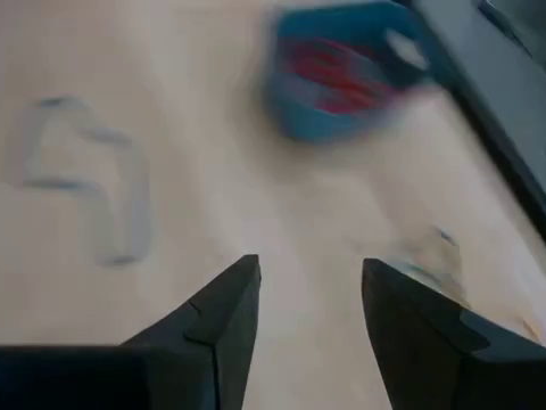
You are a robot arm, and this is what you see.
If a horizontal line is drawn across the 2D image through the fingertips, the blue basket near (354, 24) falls above it.
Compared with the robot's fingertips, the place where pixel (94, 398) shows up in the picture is lower.
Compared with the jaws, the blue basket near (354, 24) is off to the right.
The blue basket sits 35.1 centimetres from the camera.
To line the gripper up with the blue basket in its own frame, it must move 9.7 centimetres up.
